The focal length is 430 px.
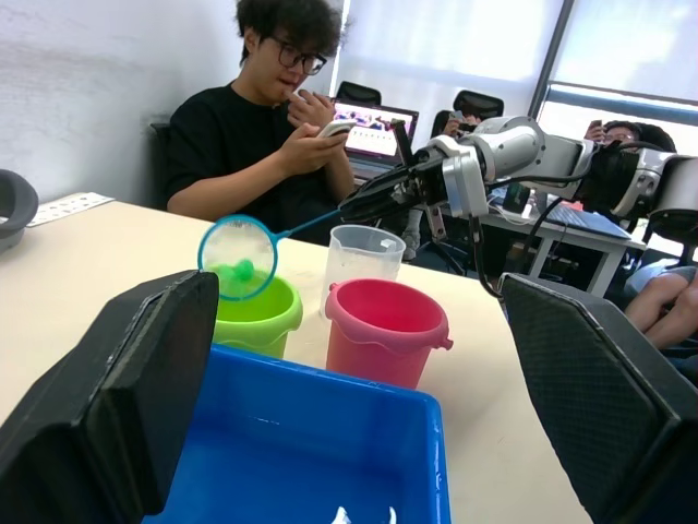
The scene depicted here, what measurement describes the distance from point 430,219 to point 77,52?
0.79 meters

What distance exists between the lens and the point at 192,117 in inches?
41.85

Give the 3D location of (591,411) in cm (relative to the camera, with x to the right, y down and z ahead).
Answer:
(3.9, 2.4, 6.7)

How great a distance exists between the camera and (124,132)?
0.98m

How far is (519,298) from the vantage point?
0.09 m

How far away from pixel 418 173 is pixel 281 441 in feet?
0.82

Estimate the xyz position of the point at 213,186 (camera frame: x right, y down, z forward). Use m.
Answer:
(-0.302, -0.159, 0.990)

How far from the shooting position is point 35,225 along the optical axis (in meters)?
0.69

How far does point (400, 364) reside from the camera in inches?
14.68

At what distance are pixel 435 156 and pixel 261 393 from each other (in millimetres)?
249

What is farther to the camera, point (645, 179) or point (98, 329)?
point (645, 179)

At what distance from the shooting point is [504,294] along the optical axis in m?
0.10

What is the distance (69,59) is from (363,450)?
87.0 cm

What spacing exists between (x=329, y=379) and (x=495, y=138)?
0.27m

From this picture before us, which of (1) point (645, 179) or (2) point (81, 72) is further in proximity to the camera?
(2) point (81, 72)

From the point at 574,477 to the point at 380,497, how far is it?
0.861 ft

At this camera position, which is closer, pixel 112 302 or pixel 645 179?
pixel 112 302

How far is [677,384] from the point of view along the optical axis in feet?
0.19

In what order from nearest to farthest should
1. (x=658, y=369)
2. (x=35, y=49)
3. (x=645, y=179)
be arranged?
(x=658, y=369), (x=645, y=179), (x=35, y=49)

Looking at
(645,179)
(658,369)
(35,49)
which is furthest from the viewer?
(35,49)

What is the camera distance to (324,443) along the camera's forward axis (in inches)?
12.44

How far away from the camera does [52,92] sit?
77.6cm

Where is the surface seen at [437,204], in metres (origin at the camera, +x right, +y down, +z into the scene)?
(0.084, -0.046, 0.393)
